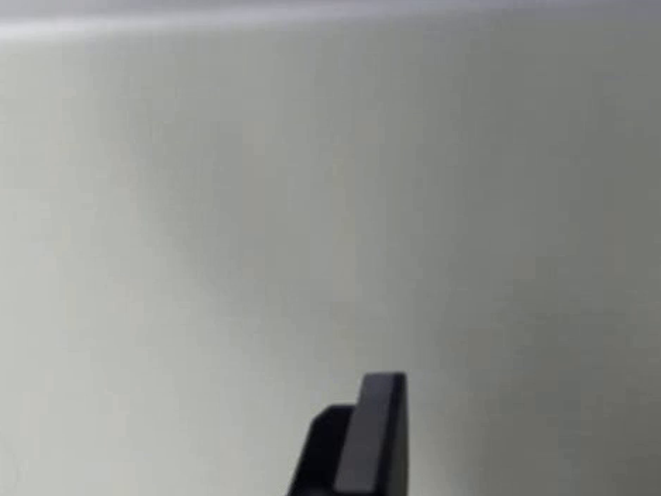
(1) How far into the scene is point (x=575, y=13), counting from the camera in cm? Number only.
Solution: 22.3
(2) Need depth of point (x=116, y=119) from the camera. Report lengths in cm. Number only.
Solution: 27.6
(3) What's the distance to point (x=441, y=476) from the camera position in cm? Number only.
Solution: 34.9
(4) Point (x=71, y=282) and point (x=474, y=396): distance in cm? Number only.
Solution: 13.4
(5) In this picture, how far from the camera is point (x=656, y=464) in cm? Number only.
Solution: 31.9
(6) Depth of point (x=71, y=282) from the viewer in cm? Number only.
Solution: 32.3
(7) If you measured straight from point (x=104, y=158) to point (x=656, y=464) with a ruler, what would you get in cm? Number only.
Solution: 20.4
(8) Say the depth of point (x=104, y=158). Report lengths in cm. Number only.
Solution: 28.6
